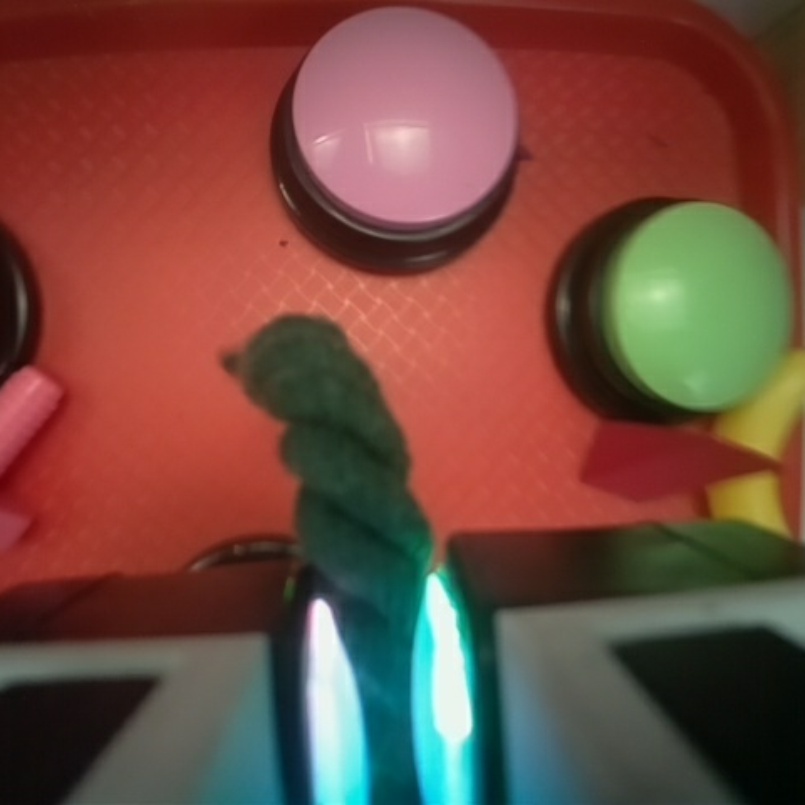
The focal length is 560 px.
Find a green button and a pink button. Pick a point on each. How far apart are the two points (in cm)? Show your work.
Green button: pixel (698, 301), depth ≈ 17.7 cm
Pink button: pixel (403, 96), depth ≈ 16.7 cm
Offset in the image plane ≈ 11.4 cm
Depth offset = 17.7 - 16.7 = 1.0 cm
Total distance = √(offset in the image plane² + depth offset²) = √(11.4² + 1.0²) = 11.4 cm
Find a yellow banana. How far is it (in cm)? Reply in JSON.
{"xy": [760, 423], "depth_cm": 19.2}
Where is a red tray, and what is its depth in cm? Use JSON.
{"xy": [101, 124], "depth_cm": 19.0}
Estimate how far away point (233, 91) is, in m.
0.194
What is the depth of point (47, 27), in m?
0.178
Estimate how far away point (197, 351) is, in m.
0.197
